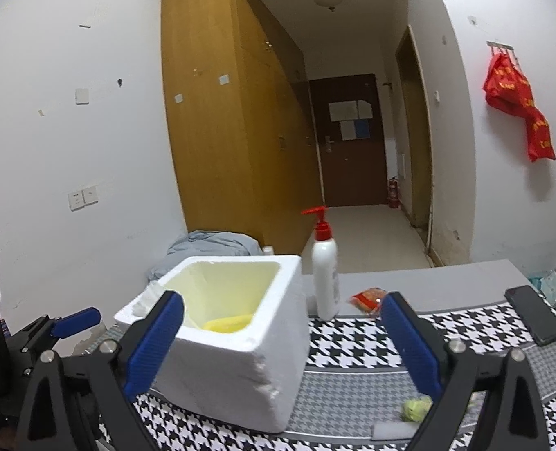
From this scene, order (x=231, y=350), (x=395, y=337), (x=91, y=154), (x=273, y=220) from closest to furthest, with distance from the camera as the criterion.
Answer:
(x=395, y=337), (x=231, y=350), (x=91, y=154), (x=273, y=220)

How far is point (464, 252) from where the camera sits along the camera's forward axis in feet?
3.93

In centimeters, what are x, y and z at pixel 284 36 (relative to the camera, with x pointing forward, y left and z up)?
(231.6, -6.7, 219.7)

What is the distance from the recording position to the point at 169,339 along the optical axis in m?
0.09

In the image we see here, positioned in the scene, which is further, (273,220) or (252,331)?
(273,220)

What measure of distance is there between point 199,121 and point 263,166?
523 millimetres

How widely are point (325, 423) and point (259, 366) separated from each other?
14.8 cm

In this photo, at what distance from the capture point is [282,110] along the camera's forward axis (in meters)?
2.10

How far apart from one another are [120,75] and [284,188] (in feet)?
5.06

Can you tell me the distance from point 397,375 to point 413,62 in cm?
271.9

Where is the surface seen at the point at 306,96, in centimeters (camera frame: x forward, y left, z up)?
(322.2, -39.7, 183.5)

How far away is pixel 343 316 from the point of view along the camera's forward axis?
16.60 inches

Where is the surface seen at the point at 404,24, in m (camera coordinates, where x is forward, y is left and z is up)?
(1.476, -1.119, 1.799)

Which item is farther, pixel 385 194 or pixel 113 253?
pixel 385 194

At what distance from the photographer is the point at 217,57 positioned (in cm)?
127.0

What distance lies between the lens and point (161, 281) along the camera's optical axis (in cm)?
30.2

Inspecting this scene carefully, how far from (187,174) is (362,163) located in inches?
110.58

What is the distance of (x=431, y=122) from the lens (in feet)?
5.15

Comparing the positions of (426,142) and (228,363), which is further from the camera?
(426,142)

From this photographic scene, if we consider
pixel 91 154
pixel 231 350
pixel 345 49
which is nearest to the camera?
pixel 231 350

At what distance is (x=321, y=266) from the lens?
38.8 cm

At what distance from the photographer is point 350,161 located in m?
3.63

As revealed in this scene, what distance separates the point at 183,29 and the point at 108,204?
4.214ft
